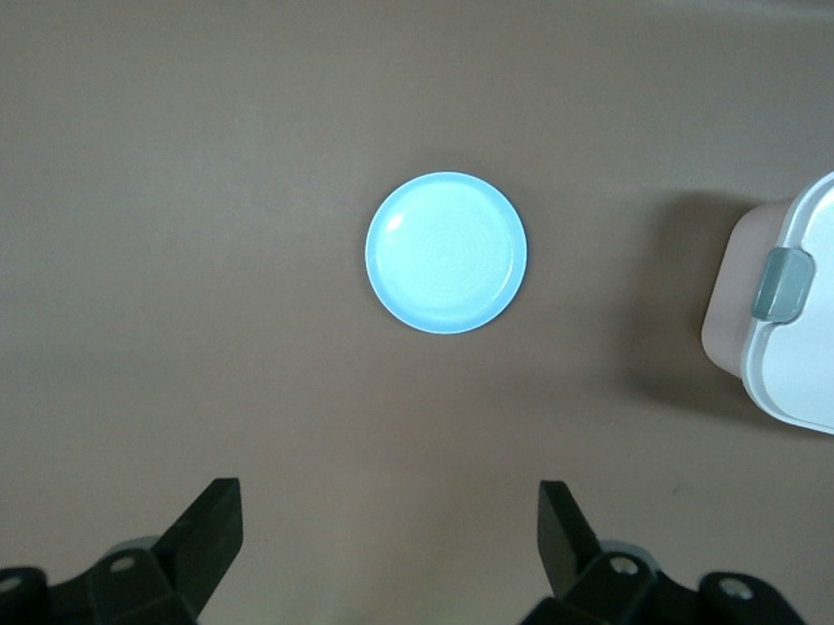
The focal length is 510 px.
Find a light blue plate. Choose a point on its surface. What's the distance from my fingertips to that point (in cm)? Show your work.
Where the fingertips would meet: pixel (389, 508), depth ≈ 16.4 cm
Light blue plate: pixel (447, 241), depth ≈ 59.1 cm
Ahead = object depth − fingertip depth = 59.1 − 16.4 = 42.7 cm
Right of the fingertips ≈ 4.1 cm
Down from the fingertips ≈ -15.2 cm
Total distance = √(ahead² + right² + down²) = √(42.7² + 4.1² + (-15.2)²) = 45.5 cm
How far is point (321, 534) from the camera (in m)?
0.660
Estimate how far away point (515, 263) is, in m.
0.587
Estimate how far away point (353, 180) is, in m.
0.595
